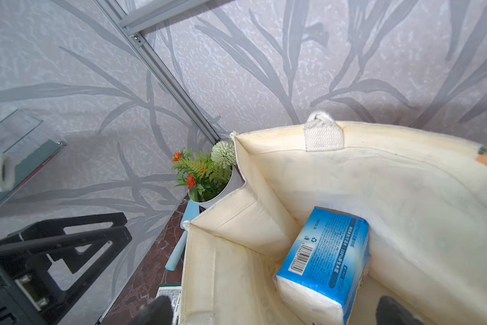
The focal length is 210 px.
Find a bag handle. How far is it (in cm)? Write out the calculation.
Position in the image: (323, 134)
Edge pixels: (322, 110), (325, 150)
Apparent size = √((325 − 322)² + (150 − 110)²) = 40 px
Real size ≈ 3.8 cm
Depth = focal length × real size ÷ apparent size = 210 × 3.8 ÷ 40 = 19.9 cm
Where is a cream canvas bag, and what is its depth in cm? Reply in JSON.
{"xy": [469, 215], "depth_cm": 16.2}
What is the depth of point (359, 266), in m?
0.28
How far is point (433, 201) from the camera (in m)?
0.19
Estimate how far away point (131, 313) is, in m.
0.54
